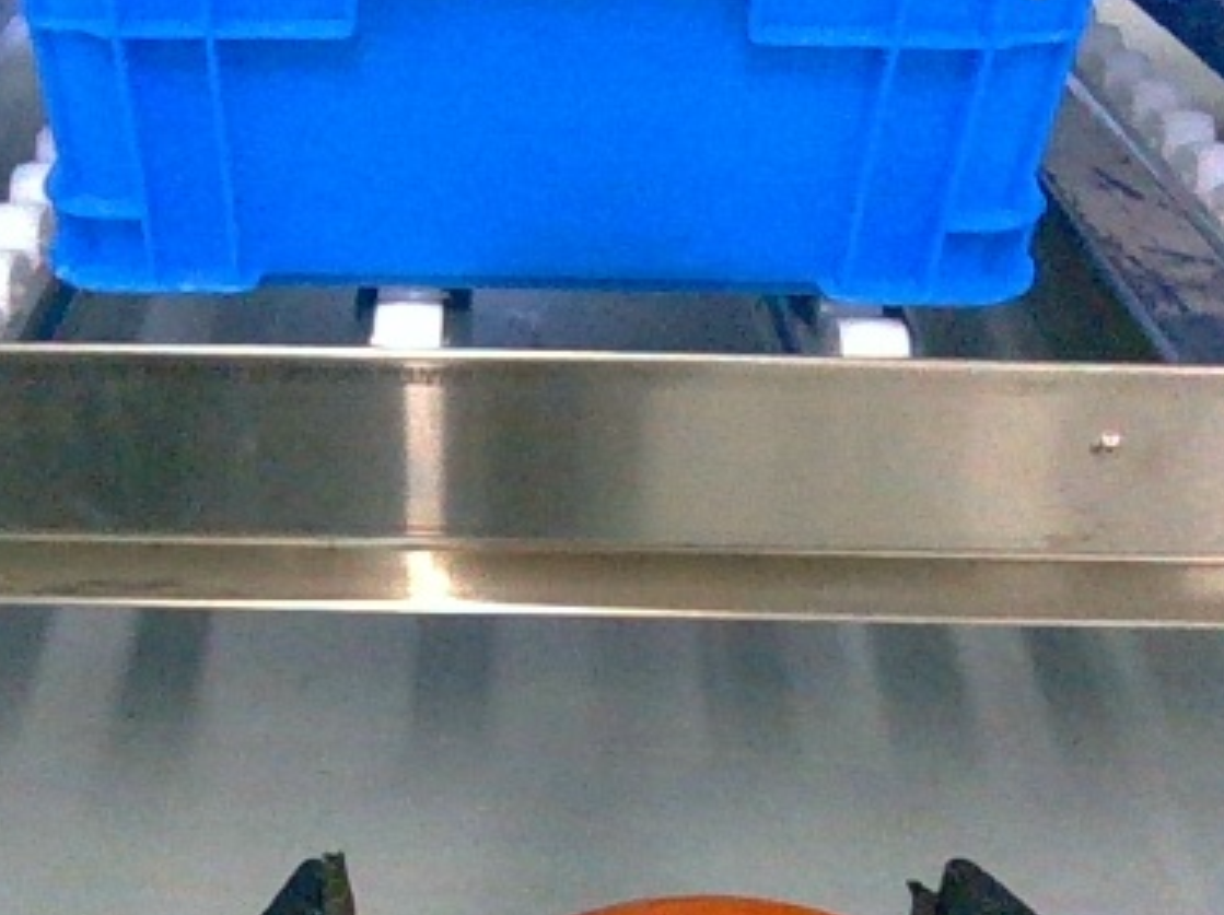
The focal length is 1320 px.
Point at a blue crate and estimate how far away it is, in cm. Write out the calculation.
Position in the image: (382, 21)
Edges: (34, 32), (1081, 32)
Span in pixels = 1081 - 34 = 1047 px
Real span ≈ 28.5 cm
Distance = focal length × real span / span in pixels = 1320 × 28.5 / 1047 = 35.9 cm
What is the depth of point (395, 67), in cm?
35.6
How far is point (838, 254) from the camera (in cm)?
40.1
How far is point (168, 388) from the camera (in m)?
0.360
